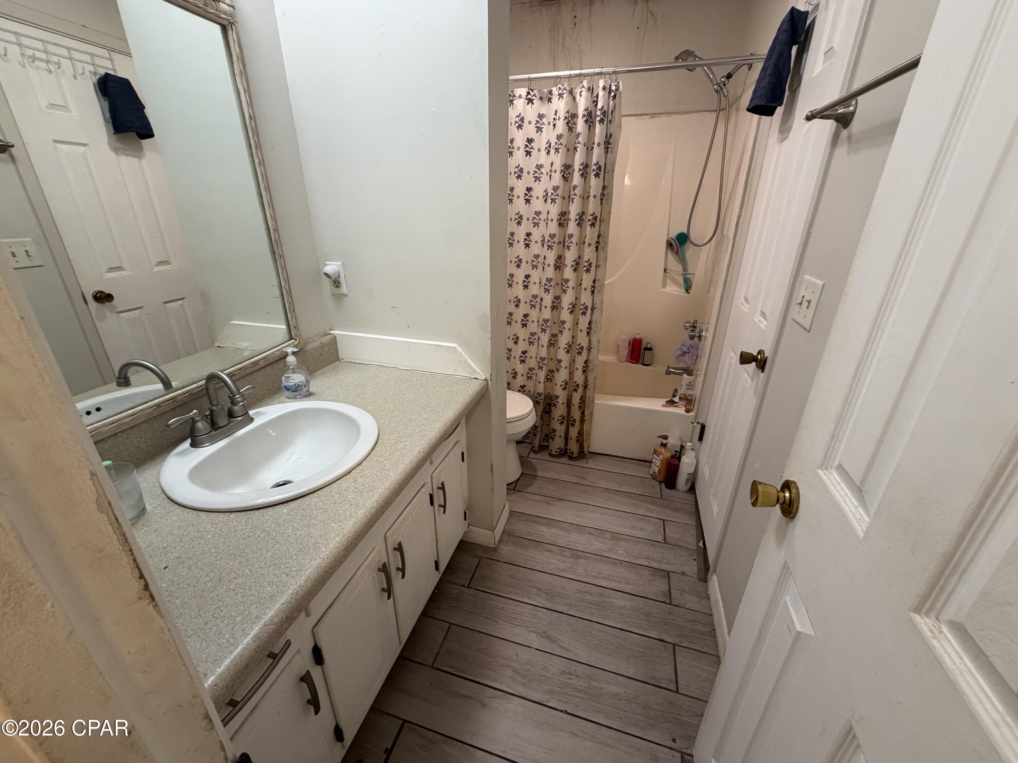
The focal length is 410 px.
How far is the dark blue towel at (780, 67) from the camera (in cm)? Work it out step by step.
Edge pixels: (798, 8), (760, 115)
Actual size ≈ 36.1 cm
Size in the image = √((798 − 760)² + (115 − 8)²) = 114 px
Distance from the camera = focal length × actual size ÷ size in the image = 410 × 36.1 ÷ 114 = 129.8 cm
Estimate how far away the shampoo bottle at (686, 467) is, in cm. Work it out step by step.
Edge pixels: (692, 443), (682, 492)
Actual size ≈ 24.9 cm
Size in the image = √((692 − 682)² + (492 − 443)²) = 50 px
Distance from the camera = focal length × actual size ÷ size in the image = 410 × 24.9 ÷ 50 = 204.2 cm
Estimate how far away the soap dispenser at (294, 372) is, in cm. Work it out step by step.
Edge pixels: (292, 346), (296, 398)
Actual size ≈ 16.4 cm
Size in the image = √((296 − 292)² + (398 − 346)²) = 52 px
Distance from the camera = focal length × actual size ÷ size in the image = 410 × 16.4 ÷ 52 = 129.3 cm
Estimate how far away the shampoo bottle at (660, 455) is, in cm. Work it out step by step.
Edge pixels: (666, 434), (655, 481)
Actual size ≈ 24.9 cm
Size in the image = √((666 − 655)² + (481 − 434)²) = 48 px
Distance from the camera = focal length × actual size ÷ size in the image = 410 × 24.9 ÷ 48 = 212.7 cm
